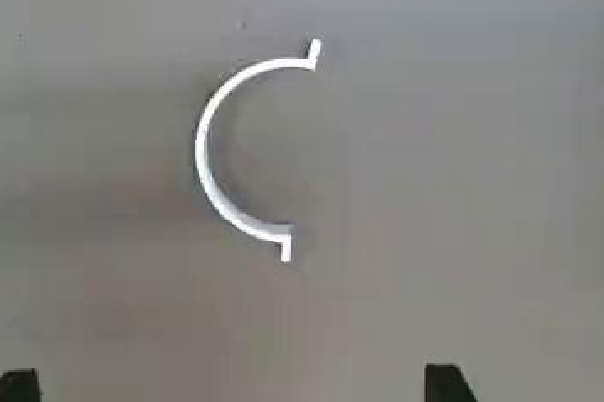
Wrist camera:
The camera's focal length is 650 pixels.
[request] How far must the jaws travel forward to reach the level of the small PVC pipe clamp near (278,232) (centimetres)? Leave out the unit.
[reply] 41.8
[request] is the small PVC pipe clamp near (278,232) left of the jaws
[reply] nope
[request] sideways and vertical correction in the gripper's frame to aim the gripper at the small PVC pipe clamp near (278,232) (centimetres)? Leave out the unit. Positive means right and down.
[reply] [1.0, 7.5]
